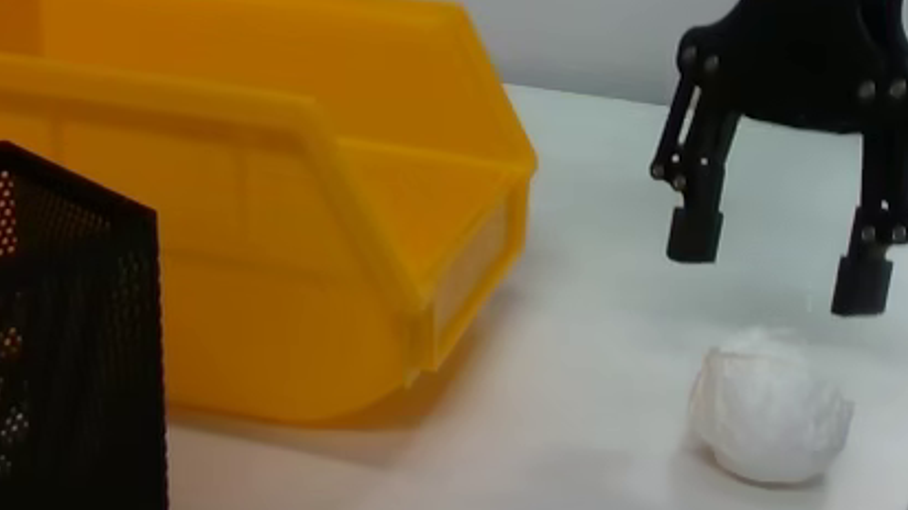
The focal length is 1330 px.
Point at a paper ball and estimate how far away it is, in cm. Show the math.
Location: (768, 409)
Edges: (693, 382), (848, 434)
Span in pixels = sqrt((848 - 693)^2 + (434 - 382)^2) = 163 px
True span: about 5.1 cm
Depth = focal length * true span / span in pixels = 1330 * 5.1 / 163 = 41.6 cm
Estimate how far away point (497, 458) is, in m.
0.44
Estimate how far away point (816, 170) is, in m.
0.72
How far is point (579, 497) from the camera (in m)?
0.42
